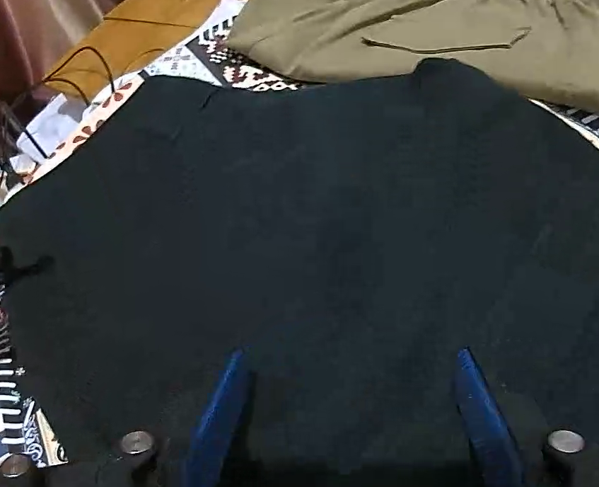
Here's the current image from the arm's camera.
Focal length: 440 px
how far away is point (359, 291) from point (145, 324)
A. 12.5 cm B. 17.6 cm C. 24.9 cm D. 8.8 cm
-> D.
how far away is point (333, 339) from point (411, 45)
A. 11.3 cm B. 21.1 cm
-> B.
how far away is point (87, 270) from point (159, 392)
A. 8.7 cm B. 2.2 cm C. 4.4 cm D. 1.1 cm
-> A.
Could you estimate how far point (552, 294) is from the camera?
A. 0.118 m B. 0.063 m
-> A.
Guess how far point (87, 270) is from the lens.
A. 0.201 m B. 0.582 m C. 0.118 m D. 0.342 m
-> A.
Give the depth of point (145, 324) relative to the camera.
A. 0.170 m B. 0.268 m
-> A.
